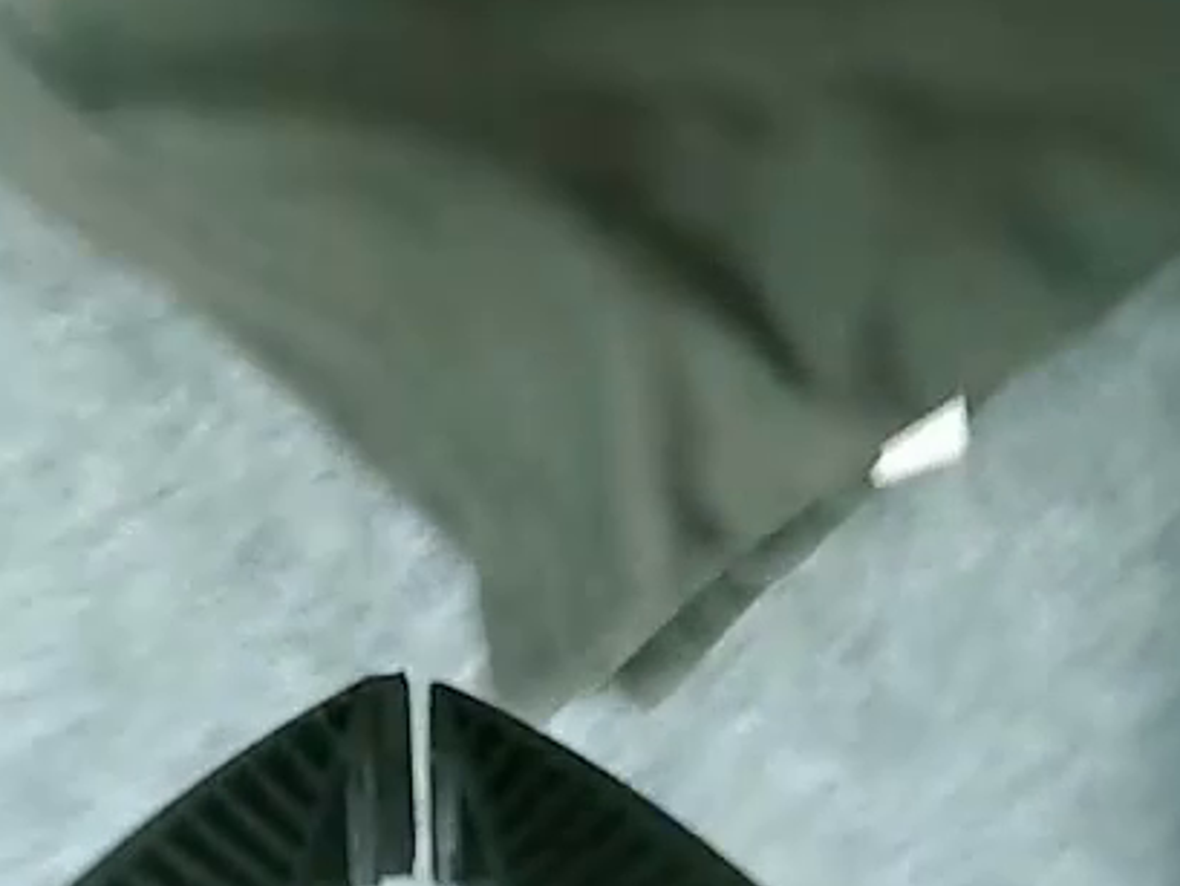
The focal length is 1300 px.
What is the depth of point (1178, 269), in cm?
19.9
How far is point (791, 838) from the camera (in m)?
0.234
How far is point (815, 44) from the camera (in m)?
0.197
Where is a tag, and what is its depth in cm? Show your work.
Location: (918, 445)
Opposite edges: (869, 480), (968, 421)
Size in pixels = √((968 − 869)² + (480 − 421)²) = 115 px
Real size ≈ 1.8 cm
Distance from the camera = focal length × real size / size in pixels = 1300 × 1.8 / 115 = 20.3 cm
